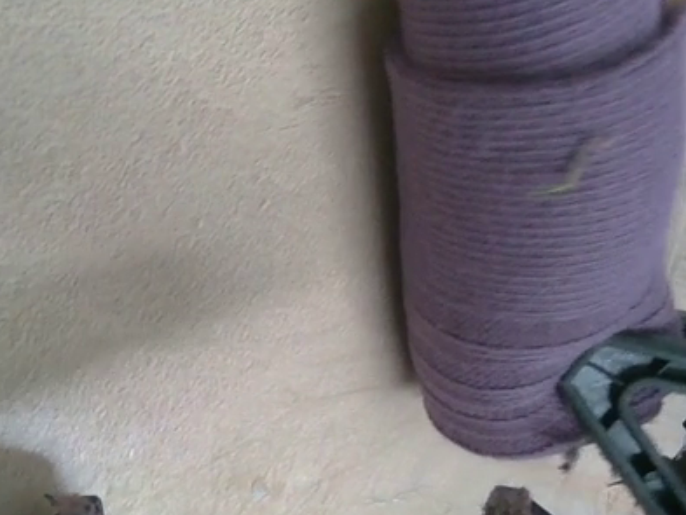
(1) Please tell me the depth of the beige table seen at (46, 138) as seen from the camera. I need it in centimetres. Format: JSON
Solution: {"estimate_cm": 8.2}
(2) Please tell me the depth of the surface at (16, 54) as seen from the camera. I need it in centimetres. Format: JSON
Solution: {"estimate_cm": 7.7}
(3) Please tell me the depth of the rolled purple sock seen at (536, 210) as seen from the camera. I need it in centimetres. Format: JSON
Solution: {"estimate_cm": 12.0}
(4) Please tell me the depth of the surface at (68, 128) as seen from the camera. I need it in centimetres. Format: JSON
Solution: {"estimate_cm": 8.4}
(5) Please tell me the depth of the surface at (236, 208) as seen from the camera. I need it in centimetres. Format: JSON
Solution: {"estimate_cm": 11.1}
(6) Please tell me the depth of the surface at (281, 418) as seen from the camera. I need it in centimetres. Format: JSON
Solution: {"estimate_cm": 13.0}
